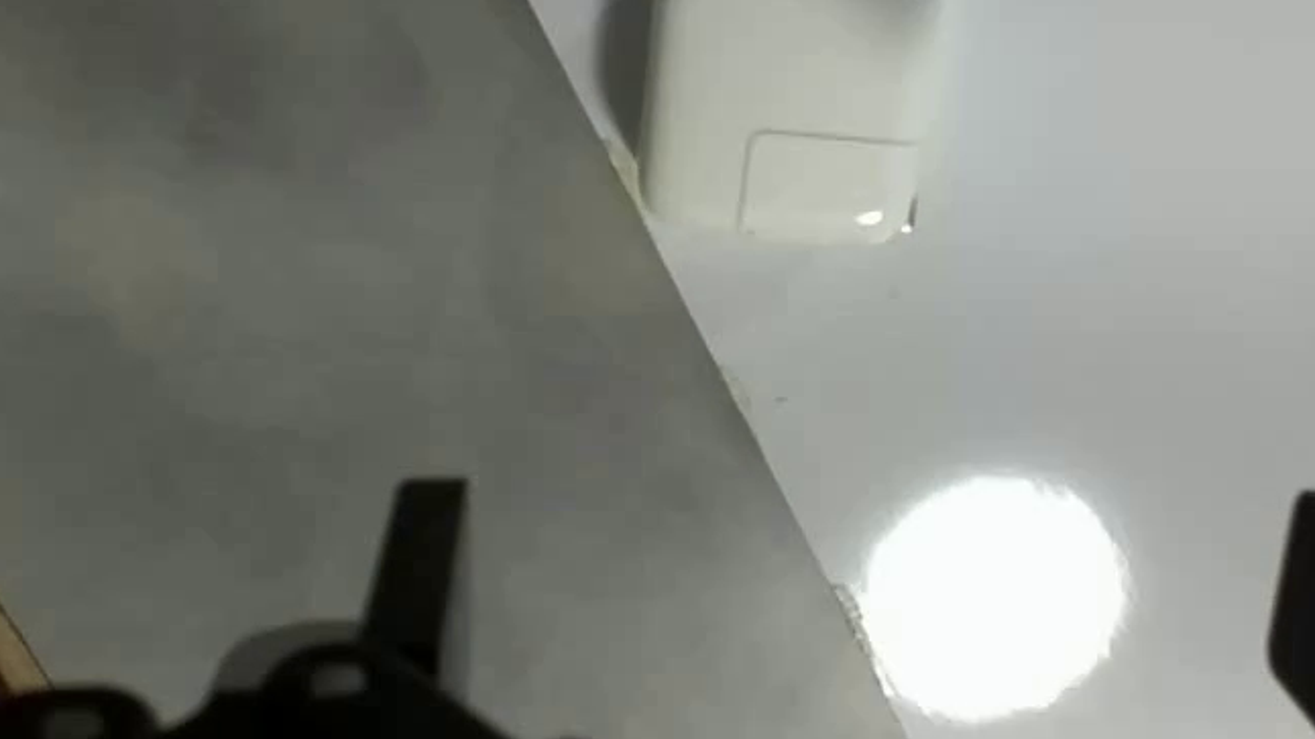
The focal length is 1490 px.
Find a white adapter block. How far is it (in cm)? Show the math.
Location: (794, 66)
Edges: (648, 80), (932, 108)
Size in the image = √((932 - 648)² + (108 - 80)²) = 285 px
Actual size ≈ 4.5 cm
Distance = focal length × actual size / size in the image = 1490 × 4.5 / 285 = 23.5 cm
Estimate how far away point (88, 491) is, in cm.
30.4
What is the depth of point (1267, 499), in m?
0.285
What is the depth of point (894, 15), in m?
0.229
